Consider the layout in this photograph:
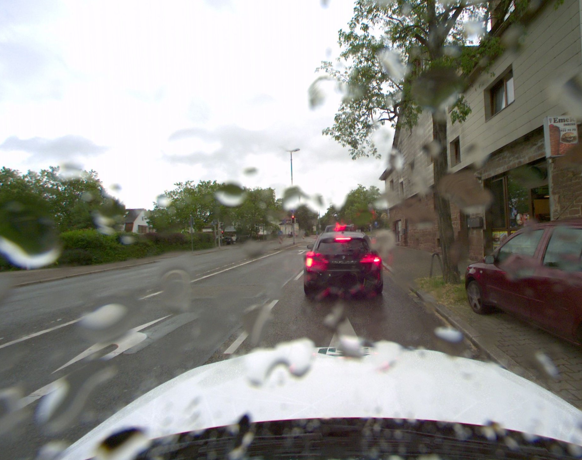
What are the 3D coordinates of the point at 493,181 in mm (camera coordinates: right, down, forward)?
(7067, -1683, 9740)

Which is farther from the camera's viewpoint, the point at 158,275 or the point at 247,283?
the point at 158,275

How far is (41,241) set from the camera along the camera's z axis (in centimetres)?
2065

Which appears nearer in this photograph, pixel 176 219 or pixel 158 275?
pixel 158 275

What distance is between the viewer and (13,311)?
775cm

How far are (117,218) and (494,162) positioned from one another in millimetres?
47250

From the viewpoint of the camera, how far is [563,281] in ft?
9.07

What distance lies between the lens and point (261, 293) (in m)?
7.80

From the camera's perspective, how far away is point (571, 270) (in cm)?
270

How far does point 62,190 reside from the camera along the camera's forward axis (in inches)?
2245

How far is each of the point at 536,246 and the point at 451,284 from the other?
3.18 m

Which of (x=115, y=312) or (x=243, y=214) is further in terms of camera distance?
(x=243, y=214)

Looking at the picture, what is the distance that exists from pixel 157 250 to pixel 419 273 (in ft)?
74.5

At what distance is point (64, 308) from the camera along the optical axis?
7.58 metres

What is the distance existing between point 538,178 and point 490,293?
5.48 m

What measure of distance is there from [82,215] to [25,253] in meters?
26.0

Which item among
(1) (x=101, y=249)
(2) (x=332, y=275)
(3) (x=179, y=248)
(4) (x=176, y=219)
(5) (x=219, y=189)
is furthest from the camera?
(5) (x=219, y=189)

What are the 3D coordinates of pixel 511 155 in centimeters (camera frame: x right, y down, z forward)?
(665, -222, 833)

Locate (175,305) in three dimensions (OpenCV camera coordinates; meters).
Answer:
(-2.37, 1.58, 7.03)

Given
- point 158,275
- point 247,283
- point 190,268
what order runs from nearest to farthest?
point 247,283
point 158,275
point 190,268

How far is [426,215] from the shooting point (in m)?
16.7

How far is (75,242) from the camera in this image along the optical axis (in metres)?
20.2

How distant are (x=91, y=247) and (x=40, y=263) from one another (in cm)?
254
